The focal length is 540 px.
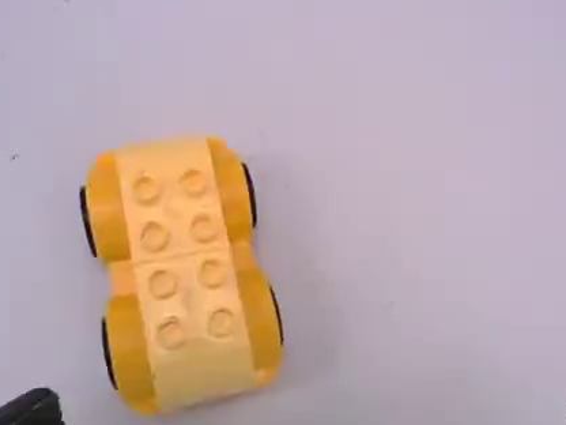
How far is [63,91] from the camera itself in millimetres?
225

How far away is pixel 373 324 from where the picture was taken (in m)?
0.22

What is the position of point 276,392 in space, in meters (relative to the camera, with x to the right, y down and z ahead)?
(-0.002, 0.069, 0.205)

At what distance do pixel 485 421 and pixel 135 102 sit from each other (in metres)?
0.20

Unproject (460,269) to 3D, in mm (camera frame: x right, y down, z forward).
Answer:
(79, 25, 232)

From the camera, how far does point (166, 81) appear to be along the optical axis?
234 millimetres

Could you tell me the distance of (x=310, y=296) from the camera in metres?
0.22

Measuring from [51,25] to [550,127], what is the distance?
0.24 meters

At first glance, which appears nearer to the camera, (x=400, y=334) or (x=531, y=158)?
(x=400, y=334)

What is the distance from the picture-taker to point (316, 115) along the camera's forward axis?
0.793 feet

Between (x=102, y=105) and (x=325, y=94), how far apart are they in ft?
0.32

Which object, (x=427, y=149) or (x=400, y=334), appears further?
(x=427, y=149)

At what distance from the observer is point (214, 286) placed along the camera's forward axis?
0.17 m

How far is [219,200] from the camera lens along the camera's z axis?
184 mm

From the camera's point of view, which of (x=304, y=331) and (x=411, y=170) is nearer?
(x=304, y=331)

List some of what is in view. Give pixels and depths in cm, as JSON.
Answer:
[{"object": "yellow car", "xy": [193, 297], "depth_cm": 17.2}]

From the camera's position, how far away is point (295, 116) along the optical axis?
24.0cm

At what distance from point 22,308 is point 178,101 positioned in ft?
0.34
